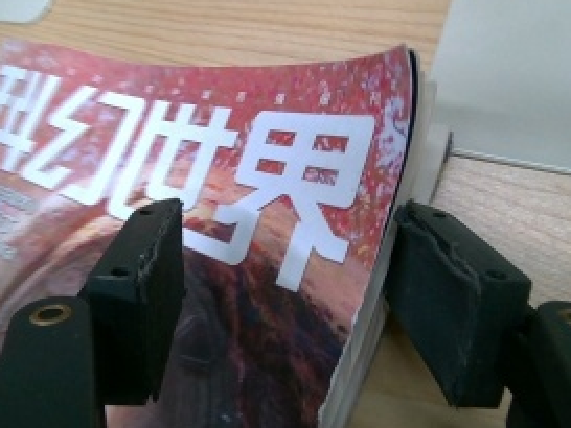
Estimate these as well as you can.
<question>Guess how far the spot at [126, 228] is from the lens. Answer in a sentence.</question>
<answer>It's about 8.4 cm away.</answer>
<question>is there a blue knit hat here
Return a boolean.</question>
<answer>False</answer>
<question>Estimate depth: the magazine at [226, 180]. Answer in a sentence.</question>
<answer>I'd say 12.2 cm.</answer>
